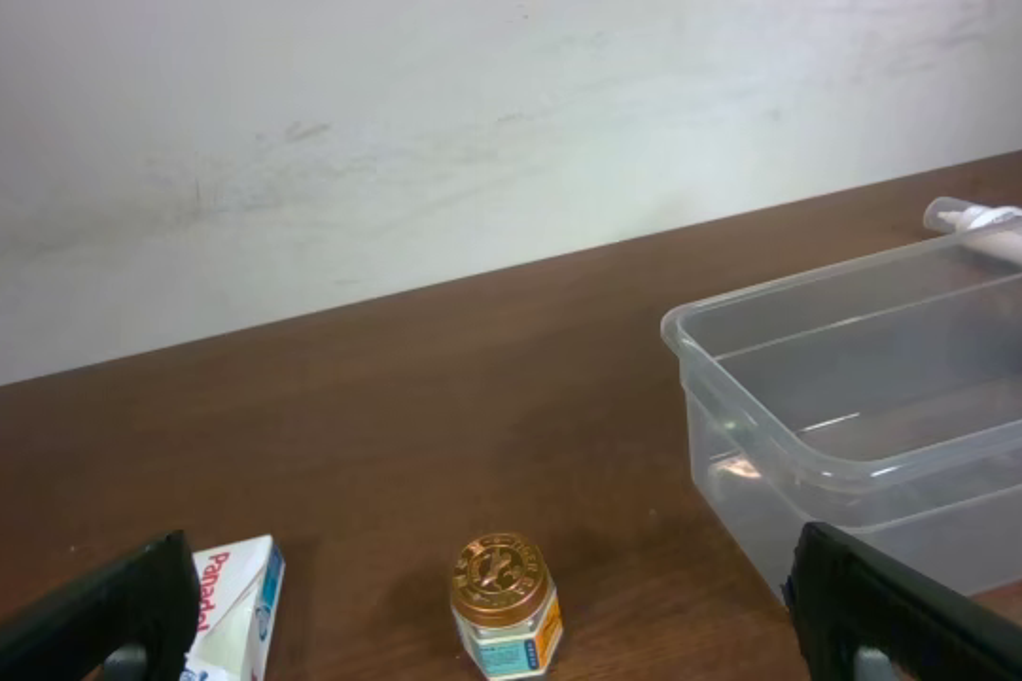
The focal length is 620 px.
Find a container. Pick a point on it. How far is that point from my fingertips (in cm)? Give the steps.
Where the fingertips would meet: pixel (494, 559), depth ≈ 9.5 cm
Container: pixel (504, 589), depth ≈ 23.6 cm
Ahead = object depth - fingertip depth = 23.6 - 9.5 = 14.1 cm
Right of the fingertips ≈ 0.2 cm
Down from the fingertips ≈ 6.1 cm
Distance = sqrt(ahead^2 + right^2 + down^2) = sqrt(14.1^2 + 0.2^2 + 6.1^2) = 15.4 cm
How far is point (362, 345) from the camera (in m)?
0.541
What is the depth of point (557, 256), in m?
0.644
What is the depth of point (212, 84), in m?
0.518
